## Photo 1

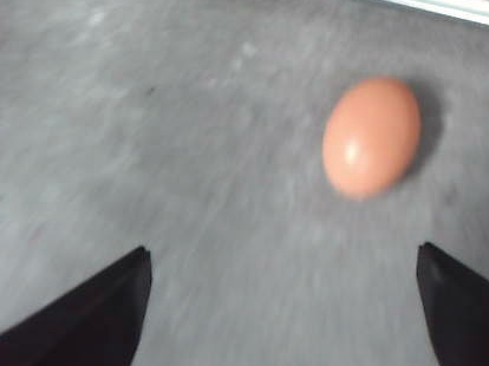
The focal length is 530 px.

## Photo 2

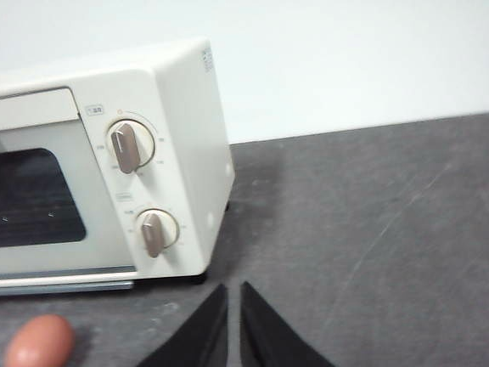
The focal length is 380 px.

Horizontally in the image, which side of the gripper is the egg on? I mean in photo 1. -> right
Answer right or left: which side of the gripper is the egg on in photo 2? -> left
